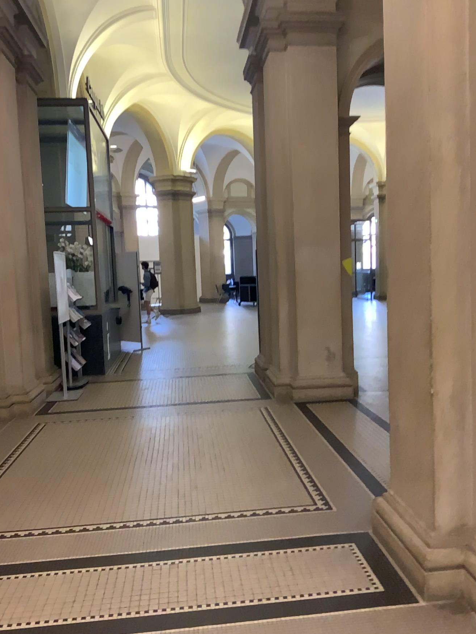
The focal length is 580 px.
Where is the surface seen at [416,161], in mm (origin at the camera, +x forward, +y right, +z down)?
(2618, 820, -713)

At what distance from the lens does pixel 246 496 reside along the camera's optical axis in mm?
3805

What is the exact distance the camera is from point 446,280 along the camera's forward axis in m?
2.64

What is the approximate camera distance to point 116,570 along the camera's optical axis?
2967mm

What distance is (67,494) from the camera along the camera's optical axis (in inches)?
156

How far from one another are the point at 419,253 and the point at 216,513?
2.01 m

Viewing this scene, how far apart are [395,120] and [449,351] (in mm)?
1155

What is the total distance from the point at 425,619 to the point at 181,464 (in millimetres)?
2366

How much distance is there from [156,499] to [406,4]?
321cm

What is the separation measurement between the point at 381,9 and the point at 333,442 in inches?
127

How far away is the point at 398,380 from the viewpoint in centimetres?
289

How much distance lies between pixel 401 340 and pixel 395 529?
987 mm

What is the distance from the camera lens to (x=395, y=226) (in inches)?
109

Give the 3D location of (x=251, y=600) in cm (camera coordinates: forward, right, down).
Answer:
(265, 6, 129)

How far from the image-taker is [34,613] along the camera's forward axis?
8.60 ft

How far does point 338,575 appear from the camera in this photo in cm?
282

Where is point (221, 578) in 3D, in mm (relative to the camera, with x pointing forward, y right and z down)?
(2839, -78, 1279)

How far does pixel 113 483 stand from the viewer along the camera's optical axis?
414 centimetres
